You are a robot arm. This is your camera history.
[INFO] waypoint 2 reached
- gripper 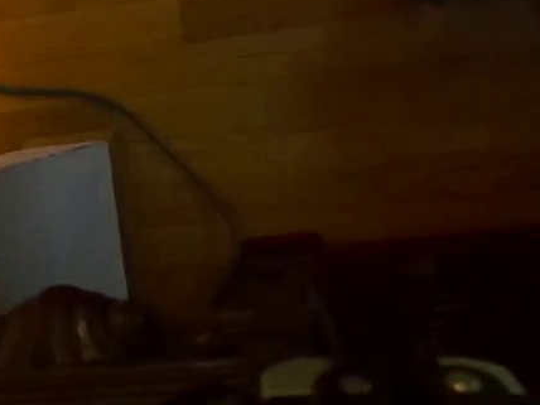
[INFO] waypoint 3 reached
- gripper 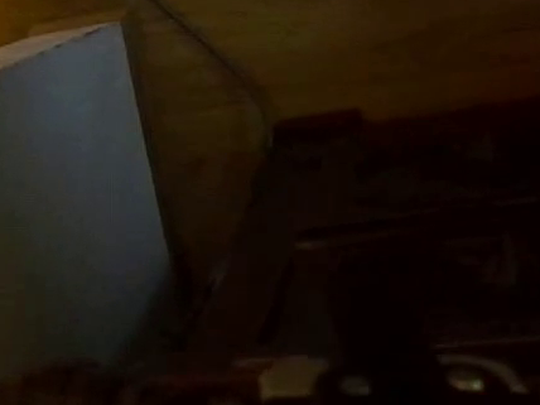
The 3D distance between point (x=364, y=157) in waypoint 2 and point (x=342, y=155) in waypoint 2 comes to 3 cm.
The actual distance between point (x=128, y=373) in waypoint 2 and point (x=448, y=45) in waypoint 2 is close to 97 cm.
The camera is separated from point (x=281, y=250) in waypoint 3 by 70 cm.
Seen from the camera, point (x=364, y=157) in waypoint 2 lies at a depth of 116 cm.
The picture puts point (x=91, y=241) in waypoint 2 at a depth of 108 cm.
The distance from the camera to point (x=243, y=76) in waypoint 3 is 109 cm.
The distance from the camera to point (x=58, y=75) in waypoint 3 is 88 cm.
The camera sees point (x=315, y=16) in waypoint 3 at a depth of 106 cm.
